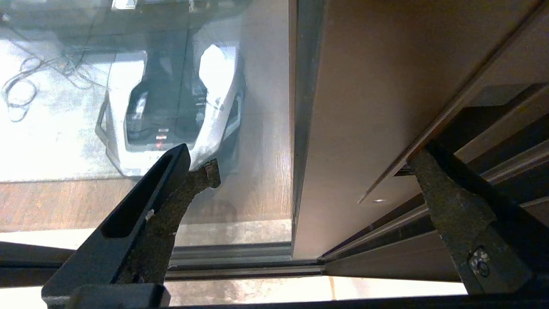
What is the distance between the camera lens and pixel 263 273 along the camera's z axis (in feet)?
3.491

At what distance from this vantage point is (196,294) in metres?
1.060

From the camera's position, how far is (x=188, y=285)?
1072 mm

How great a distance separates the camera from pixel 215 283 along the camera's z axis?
1.065 m

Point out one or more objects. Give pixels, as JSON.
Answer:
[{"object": "brown stile", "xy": [364, 107]}]

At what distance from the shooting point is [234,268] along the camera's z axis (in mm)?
1078
